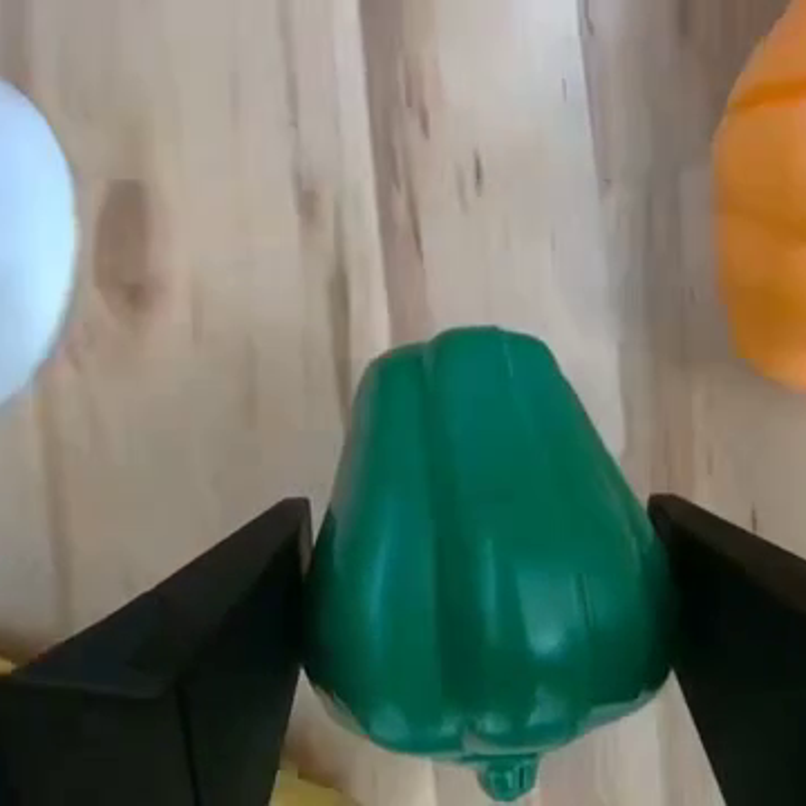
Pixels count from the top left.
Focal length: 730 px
**How much distance separates the camera from the green toy pepper? A rough figure will do. Reply in plain English.**
It's roughly 80 millimeters from the lens.

